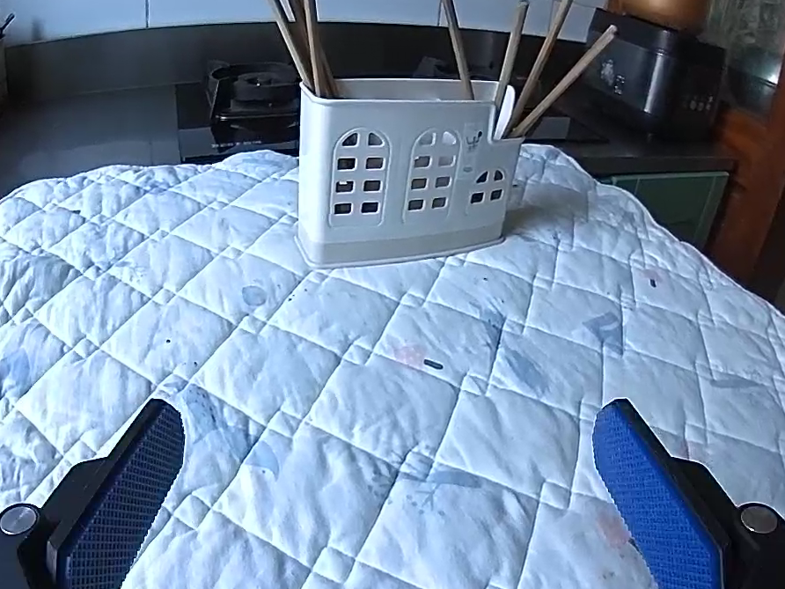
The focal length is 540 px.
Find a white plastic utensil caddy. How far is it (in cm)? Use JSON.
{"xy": [404, 164], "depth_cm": 42.4}
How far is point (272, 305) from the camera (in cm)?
39.8
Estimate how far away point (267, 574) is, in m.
0.22
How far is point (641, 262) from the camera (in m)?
0.51
